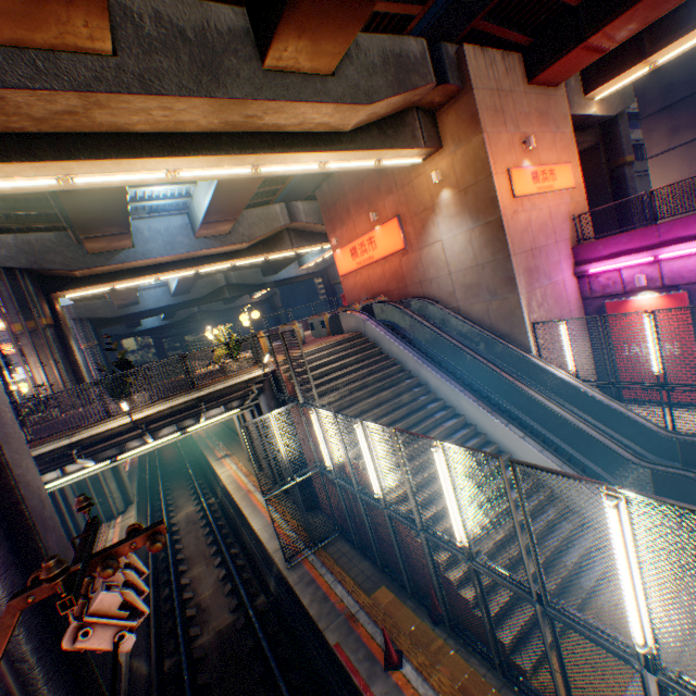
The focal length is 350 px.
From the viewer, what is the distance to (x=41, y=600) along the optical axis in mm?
7391

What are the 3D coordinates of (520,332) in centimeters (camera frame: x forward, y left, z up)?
(1366, -676, 62)

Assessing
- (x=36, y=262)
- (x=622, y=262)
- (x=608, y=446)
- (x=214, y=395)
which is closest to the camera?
(x=608, y=446)

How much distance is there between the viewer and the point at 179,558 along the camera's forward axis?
15445mm

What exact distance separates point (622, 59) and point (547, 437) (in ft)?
56.4

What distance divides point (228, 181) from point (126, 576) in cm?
1512

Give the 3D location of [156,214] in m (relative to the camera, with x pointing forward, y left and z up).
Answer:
(19.14, 10.56, 7.33)

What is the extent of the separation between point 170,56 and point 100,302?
1429 inches

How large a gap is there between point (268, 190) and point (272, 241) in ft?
14.5

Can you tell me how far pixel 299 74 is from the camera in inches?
368

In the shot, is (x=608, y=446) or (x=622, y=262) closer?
(x=608, y=446)

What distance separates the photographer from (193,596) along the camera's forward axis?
42.5 feet

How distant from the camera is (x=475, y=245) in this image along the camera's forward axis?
1411cm

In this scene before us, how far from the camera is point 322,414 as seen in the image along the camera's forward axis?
10070mm

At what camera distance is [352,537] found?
452 inches

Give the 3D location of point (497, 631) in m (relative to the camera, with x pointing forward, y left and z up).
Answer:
(6.90, -2.96, -5.62)

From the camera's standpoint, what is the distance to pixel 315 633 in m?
9.33

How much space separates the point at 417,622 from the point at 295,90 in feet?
44.8

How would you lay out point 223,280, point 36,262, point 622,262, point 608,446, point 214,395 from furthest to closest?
point 223,280, point 36,262, point 622,262, point 214,395, point 608,446

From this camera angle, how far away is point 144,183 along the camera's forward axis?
388 inches

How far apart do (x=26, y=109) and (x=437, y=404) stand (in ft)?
40.9

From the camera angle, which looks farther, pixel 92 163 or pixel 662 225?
pixel 662 225

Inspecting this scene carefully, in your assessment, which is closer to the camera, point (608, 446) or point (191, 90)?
point (191, 90)
